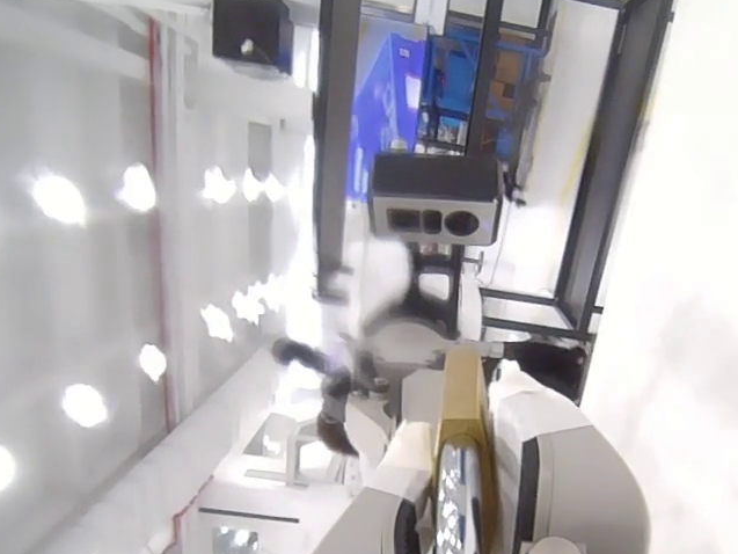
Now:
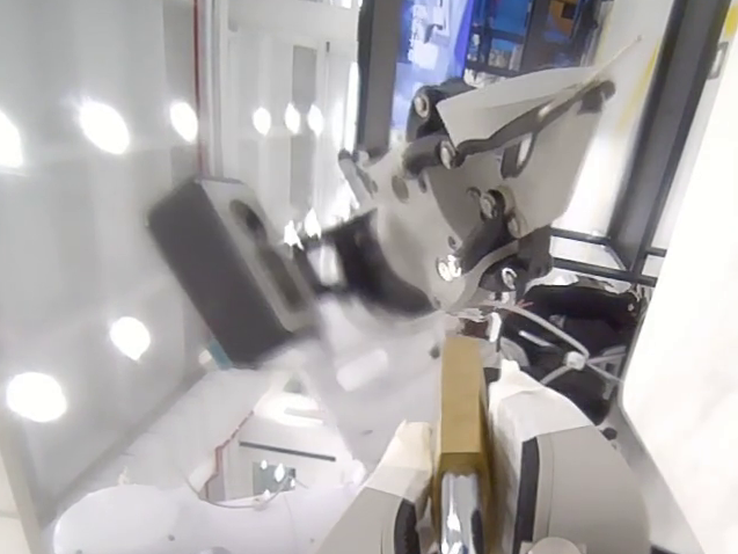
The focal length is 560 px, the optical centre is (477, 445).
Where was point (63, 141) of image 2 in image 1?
[17, 215]
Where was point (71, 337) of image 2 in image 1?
[22, 408]
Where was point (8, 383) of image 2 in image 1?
out of view
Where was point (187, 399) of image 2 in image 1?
[143, 466]
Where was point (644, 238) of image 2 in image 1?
[588, 297]
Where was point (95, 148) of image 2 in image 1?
[50, 221]
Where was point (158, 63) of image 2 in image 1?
[114, 138]
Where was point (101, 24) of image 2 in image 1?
[57, 103]
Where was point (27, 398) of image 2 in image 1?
out of view
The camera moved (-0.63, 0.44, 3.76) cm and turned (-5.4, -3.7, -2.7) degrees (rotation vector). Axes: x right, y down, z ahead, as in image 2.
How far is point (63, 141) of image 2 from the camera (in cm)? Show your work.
Match in image 1: (17, 215)
Lens distortion: too large to triangulate
Estimated depth ~ 370.8 cm
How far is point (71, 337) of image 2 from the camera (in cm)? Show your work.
Match in image 1: (22, 408)
Lens distortion: too large to triangulate
Estimated depth ~ 409.9 cm
